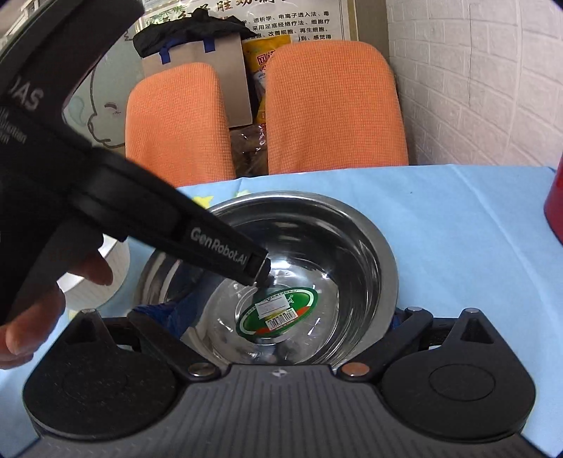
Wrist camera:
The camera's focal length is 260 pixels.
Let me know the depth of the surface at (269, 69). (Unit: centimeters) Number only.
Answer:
61.6
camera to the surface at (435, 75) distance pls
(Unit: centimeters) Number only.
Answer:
56.5
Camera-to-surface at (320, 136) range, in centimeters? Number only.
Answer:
67.3
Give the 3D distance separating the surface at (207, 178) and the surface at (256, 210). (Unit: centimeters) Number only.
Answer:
57.9
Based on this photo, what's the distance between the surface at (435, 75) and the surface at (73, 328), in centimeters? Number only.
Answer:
86.1
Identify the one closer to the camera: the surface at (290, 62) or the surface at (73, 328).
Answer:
surface at (73, 328)
